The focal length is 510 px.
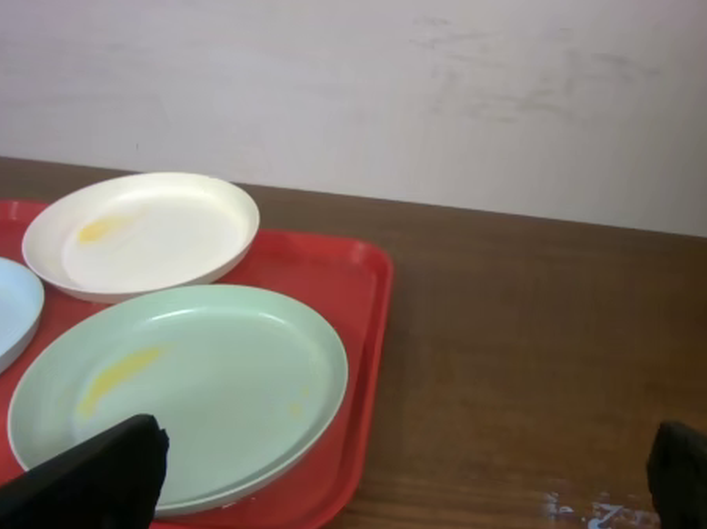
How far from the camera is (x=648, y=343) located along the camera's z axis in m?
0.40

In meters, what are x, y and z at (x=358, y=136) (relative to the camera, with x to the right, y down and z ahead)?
(0.007, -0.151, 0.600)

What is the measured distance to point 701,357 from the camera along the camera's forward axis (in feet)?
1.28

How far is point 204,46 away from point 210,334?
35.6 cm

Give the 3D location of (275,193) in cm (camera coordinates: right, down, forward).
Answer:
(-9.3, -8.7, 62.9)

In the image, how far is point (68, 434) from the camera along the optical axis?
0.30m

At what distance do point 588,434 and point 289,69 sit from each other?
0.47 meters

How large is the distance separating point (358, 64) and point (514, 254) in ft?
0.88

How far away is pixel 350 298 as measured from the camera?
1.443ft

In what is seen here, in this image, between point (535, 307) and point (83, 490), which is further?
point (535, 307)

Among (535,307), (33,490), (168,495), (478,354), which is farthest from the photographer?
(535,307)

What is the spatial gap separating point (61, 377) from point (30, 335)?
6.3cm

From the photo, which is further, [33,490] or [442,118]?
[442,118]

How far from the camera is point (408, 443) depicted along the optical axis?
310 mm

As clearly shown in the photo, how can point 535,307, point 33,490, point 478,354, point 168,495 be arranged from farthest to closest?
1. point 535,307
2. point 478,354
3. point 168,495
4. point 33,490

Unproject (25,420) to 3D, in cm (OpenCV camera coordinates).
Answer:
(-17.8, 8.5, 29.6)

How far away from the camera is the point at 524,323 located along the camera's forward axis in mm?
423

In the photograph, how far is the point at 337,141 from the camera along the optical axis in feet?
1.99

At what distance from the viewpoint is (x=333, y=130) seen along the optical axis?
60.1 centimetres

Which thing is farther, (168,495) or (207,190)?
(207,190)

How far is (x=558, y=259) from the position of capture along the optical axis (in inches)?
20.67

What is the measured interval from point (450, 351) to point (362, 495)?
14.1 cm

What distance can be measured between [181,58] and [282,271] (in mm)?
294
